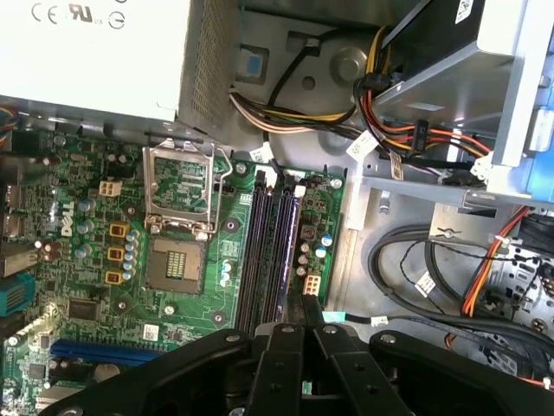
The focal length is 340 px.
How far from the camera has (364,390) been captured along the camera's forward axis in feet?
0.26

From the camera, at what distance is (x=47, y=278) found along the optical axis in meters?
0.26

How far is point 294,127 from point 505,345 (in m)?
0.23

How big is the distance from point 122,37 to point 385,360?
0.424 feet

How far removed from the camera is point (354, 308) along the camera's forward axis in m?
0.29

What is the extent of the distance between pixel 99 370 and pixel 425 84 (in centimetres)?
29.7

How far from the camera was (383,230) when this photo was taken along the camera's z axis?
278mm

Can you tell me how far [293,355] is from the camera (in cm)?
9.7

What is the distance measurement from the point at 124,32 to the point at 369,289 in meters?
0.25

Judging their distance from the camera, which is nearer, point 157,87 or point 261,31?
point 157,87

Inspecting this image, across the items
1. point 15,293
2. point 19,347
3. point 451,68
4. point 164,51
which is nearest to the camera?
point 164,51

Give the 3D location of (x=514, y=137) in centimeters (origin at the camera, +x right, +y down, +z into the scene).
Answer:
(7.5, -2.4, 10.8)

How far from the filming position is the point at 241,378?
10.7cm

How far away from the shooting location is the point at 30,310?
0.860 feet

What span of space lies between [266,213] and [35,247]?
17.4 centimetres

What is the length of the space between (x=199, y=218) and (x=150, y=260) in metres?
0.05

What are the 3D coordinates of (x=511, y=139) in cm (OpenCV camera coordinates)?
(7.4, -2.3, 10.8)

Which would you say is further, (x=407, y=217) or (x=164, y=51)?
(x=407, y=217)

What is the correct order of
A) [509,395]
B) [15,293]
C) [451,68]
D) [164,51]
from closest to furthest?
1. [509,395]
2. [164,51]
3. [451,68]
4. [15,293]

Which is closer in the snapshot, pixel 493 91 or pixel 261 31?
pixel 493 91

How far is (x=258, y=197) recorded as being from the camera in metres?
0.25

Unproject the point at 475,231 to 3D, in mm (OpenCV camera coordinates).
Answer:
(130, 13, 223)

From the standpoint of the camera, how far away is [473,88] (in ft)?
0.49
